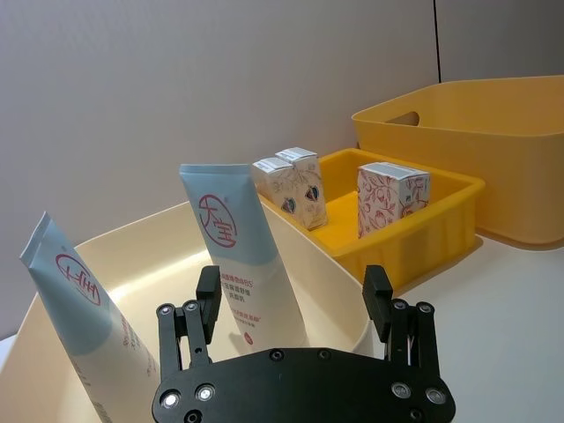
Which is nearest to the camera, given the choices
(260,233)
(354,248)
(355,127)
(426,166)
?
(260,233)

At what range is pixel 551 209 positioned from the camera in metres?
0.305

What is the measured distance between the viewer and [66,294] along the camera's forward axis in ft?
0.576

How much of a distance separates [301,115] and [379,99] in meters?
0.135

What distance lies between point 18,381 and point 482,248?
42.3cm

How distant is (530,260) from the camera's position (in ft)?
1.055

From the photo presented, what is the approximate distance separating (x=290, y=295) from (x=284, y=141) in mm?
302

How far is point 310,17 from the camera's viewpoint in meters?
0.459

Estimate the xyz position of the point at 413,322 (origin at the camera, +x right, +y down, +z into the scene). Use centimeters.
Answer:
(5.8, 4.8, 15.1)

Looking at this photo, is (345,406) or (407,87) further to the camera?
(407,87)

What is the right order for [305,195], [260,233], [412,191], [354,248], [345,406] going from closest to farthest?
[345,406]
[260,233]
[354,248]
[412,191]
[305,195]

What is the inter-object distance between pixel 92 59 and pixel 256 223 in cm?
31.3

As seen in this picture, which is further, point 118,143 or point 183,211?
point 183,211

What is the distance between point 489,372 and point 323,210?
0.872 feet

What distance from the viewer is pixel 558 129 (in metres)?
0.434

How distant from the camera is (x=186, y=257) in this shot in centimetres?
47.7

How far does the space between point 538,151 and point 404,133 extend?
0.477ft

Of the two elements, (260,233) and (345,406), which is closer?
(345,406)

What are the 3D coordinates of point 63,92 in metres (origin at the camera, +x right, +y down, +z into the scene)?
(-0.240, -0.134, 0.380)

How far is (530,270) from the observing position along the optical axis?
31.0 cm

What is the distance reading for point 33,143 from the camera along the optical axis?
1.258 feet

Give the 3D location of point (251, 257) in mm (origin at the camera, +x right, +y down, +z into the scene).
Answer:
(-19, 28, 219)

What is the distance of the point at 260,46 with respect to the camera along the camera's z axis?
44.6 centimetres
